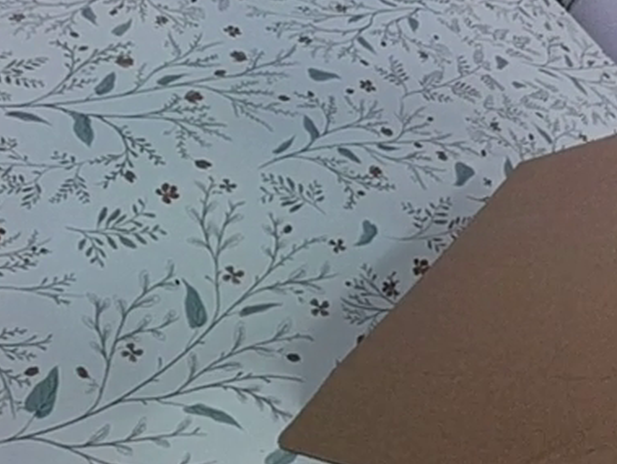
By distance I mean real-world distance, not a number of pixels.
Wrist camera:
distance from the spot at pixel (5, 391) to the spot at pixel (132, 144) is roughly twenty-one centimetres
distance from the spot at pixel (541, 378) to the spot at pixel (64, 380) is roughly twenty-six centimetres
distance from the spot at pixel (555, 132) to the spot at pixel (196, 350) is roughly forty-seven centimetres
